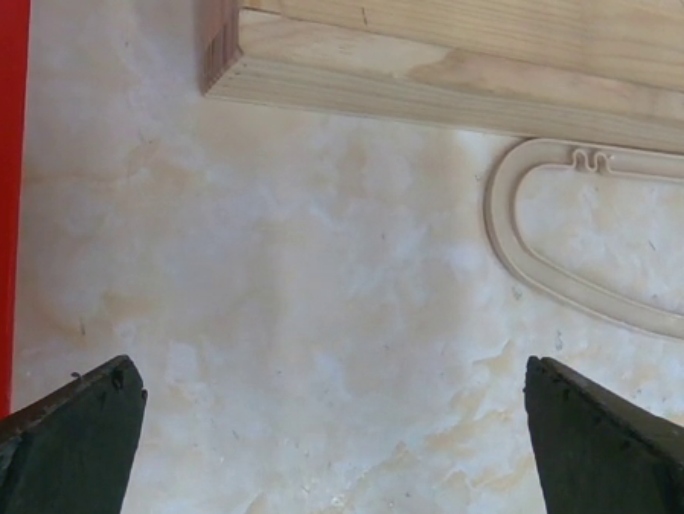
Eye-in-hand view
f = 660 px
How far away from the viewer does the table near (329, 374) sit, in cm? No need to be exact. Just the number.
29

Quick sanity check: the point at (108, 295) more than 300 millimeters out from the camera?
no

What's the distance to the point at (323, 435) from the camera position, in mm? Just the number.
287

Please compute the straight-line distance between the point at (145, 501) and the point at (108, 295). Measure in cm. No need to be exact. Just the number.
8

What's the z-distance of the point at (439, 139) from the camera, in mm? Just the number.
325

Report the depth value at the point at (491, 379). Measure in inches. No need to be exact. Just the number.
13

